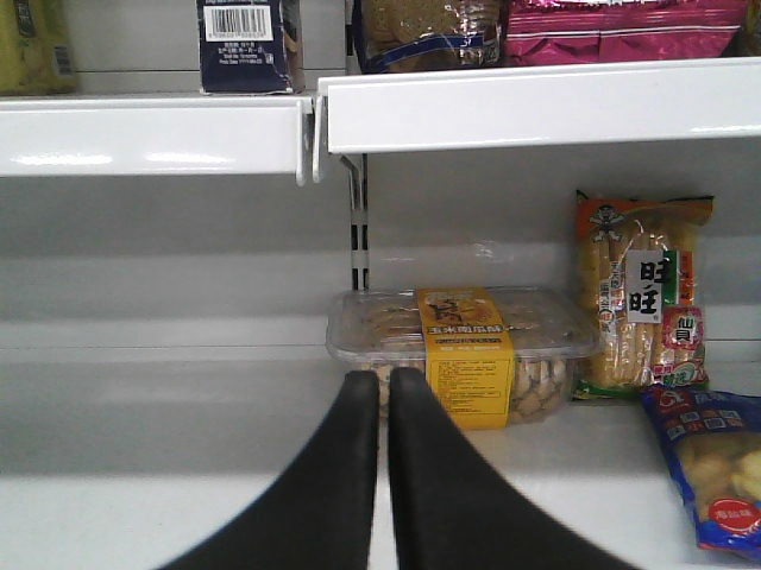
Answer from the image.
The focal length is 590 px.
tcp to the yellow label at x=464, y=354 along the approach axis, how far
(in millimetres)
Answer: It's 333 millimetres.
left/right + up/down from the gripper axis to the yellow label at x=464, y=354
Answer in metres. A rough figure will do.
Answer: Move the gripper 0.07 metres right and 0.18 metres down.
